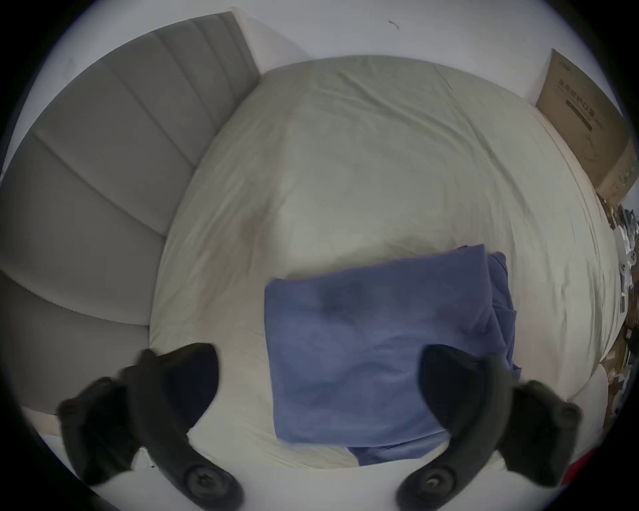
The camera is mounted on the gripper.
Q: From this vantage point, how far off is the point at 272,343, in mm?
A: 176 mm
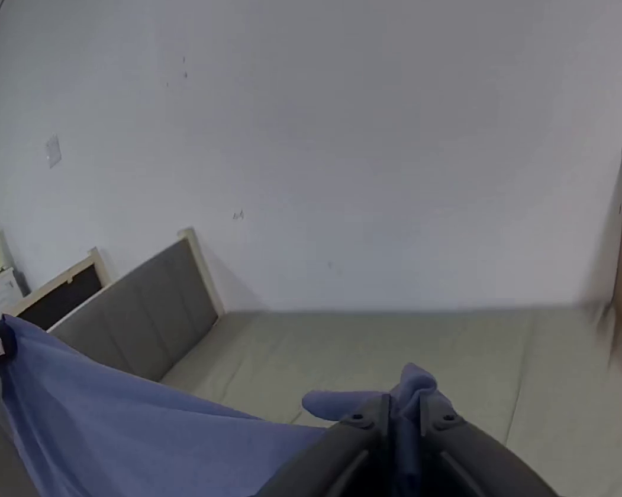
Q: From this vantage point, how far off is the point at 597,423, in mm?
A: 452 mm
